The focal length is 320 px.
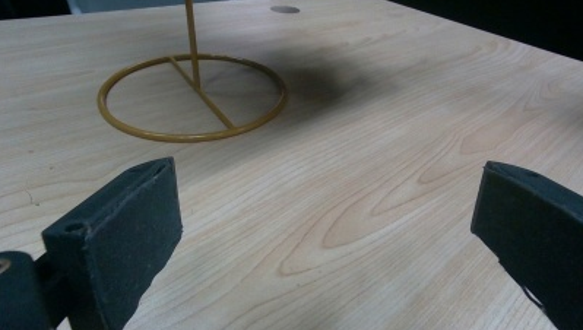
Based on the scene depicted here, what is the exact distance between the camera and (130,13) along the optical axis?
0.450 m

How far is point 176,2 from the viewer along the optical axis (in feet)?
5.140

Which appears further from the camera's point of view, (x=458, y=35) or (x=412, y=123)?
(x=458, y=35)

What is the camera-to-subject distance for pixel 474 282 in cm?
15.3

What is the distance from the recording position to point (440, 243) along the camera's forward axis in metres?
0.171

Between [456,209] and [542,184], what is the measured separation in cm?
12.8

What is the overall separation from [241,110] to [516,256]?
0.224m

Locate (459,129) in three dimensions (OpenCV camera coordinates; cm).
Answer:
(14.4, -3.1, 26.9)

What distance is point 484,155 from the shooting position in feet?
0.789

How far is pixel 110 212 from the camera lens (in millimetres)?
63

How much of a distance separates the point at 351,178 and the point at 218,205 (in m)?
0.086

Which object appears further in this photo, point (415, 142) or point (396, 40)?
point (396, 40)

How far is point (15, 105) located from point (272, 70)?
217mm

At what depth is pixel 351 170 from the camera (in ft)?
0.705

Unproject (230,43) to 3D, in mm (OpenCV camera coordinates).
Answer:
(-75, -150, 387)

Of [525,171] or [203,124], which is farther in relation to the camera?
[203,124]

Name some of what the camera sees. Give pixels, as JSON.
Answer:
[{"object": "thin gold wire stand", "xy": [192, 97]}]

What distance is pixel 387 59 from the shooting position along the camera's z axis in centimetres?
38.6
